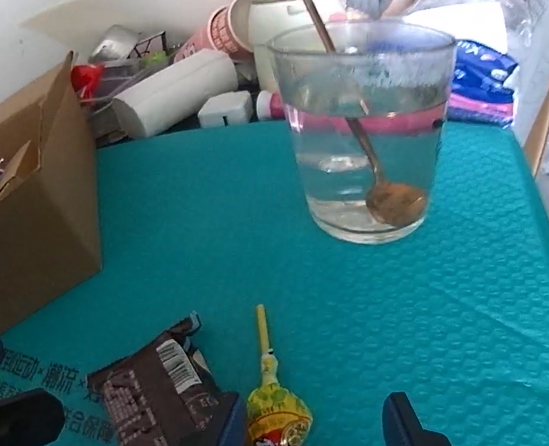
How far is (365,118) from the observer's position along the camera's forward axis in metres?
0.14

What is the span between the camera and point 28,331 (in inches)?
8.10

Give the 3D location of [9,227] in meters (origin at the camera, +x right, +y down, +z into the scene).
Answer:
(-0.158, -0.008, 0.177)

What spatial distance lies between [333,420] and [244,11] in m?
0.41

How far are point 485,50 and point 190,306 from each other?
318 millimetres

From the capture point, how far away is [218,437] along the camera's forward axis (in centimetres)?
8.4

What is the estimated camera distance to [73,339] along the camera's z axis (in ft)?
0.62

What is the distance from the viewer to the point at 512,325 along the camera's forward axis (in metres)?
0.14

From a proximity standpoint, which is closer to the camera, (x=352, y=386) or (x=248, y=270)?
(x=352, y=386)

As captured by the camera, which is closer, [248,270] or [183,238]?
[248,270]

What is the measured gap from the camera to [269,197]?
0.798 ft

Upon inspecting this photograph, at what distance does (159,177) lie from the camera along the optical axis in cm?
29.5

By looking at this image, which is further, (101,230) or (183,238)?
(101,230)

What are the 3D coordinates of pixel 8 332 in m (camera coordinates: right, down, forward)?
(-0.201, 0.066, 0.210)

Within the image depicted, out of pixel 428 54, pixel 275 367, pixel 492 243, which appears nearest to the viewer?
pixel 428 54

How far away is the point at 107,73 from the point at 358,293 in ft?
1.43

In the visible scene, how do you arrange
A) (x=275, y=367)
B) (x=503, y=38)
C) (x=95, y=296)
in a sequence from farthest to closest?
(x=503, y=38) → (x=95, y=296) → (x=275, y=367)

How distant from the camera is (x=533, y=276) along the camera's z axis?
15.6 cm

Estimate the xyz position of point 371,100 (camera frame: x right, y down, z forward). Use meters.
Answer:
(0.037, -0.050, 0.136)

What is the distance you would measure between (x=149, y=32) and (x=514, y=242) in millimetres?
572

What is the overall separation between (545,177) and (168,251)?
1.68 m

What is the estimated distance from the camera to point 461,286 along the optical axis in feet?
0.54

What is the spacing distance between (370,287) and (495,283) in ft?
0.22
